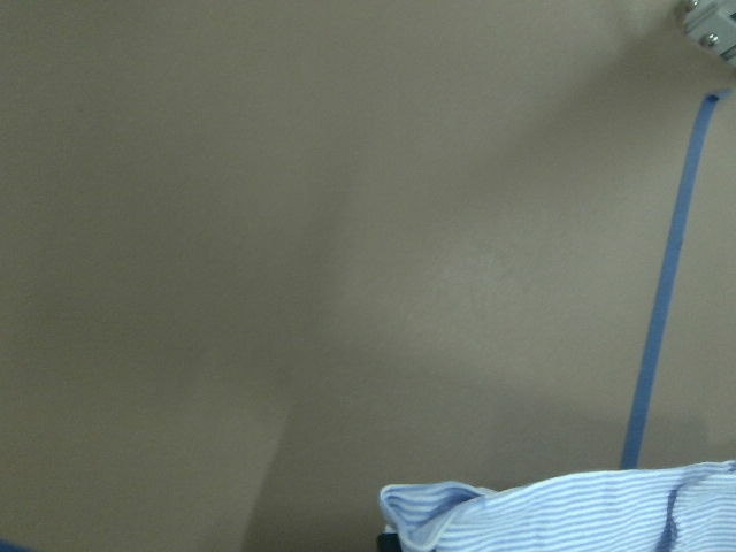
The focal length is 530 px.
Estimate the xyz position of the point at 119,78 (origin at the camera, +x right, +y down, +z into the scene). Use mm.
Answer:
(-103, -83, 220)

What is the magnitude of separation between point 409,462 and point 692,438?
0.515 ft

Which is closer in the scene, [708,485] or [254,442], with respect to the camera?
[254,442]

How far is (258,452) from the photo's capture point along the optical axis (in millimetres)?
208

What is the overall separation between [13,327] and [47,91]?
0.306 ft

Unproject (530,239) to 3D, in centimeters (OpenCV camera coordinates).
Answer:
(8.1, -2.0, 26.7)

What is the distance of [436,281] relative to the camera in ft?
0.809

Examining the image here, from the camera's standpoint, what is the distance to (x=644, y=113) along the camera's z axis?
0.311m

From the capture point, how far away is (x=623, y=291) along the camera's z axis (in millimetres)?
279

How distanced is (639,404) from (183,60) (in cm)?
26.9

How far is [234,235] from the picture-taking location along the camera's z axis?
0.728 feet

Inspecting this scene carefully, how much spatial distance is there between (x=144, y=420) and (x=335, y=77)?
0.170m

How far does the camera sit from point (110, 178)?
21.1 centimetres

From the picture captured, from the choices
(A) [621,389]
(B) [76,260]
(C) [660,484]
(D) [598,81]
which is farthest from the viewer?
(D) [598,81]

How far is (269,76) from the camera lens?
0.792 ft

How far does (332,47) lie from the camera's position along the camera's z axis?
25.5cm

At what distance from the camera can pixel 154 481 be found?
19.4 cm

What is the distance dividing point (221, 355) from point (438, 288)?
0.329 feet

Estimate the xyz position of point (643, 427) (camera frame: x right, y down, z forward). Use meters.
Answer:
(0.137, 0.074, 0.266)

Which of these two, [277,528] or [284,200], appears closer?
[277,528]

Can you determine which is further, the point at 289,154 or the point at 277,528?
the point at 289,154

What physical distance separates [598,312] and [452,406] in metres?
0.096

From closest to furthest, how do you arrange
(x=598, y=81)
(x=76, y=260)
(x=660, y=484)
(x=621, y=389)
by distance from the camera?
(x=76, y=260)
(x=660, y=484)
(x=621, y=389)
(x=598, y=81)
